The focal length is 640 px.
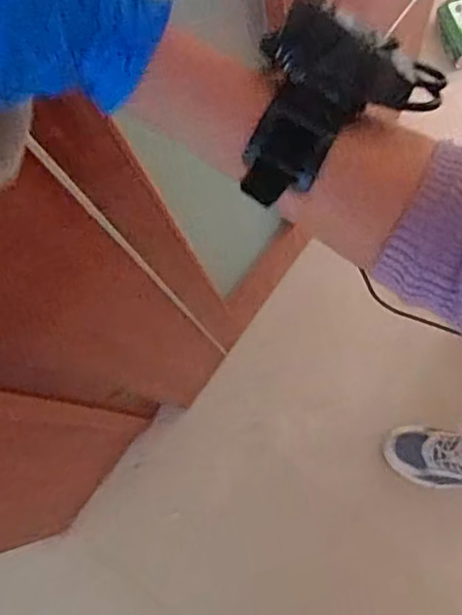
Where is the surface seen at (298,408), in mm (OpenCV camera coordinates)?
(157, 217, 1476)

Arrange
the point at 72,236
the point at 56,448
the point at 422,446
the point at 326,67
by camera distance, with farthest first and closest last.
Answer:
the point at 422,446 > the point at 56,448 > the point at 72,236 > the point at 326,67

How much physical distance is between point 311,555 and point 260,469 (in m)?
0.208

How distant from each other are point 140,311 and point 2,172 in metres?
0.401

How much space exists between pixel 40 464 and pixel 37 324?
0.459 metres

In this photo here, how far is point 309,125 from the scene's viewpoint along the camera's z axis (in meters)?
0.295

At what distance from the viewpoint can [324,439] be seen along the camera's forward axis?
1.481 m

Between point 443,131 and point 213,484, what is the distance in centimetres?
95.5

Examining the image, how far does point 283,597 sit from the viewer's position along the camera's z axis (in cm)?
143.2

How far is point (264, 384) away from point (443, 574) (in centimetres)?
53.7

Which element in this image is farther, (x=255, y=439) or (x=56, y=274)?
(x=255, y=439)

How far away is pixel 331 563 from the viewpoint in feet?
4.753

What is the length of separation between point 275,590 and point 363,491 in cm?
27.0

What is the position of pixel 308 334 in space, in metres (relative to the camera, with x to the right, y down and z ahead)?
(0.180, 0.052, 1.463)

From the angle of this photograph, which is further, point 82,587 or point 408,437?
point 82,587

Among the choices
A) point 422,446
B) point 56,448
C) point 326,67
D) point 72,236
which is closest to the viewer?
point 326,67

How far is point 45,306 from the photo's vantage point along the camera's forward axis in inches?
22.70

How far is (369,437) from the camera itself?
147.5 cm

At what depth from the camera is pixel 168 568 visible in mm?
1416

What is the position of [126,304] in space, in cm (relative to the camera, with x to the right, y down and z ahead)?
(-10.9, -0.9, 71.0)

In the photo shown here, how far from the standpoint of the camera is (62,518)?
126.5 centimetres

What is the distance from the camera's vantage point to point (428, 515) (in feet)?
4.747

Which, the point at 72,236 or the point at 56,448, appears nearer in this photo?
the point at 72,236
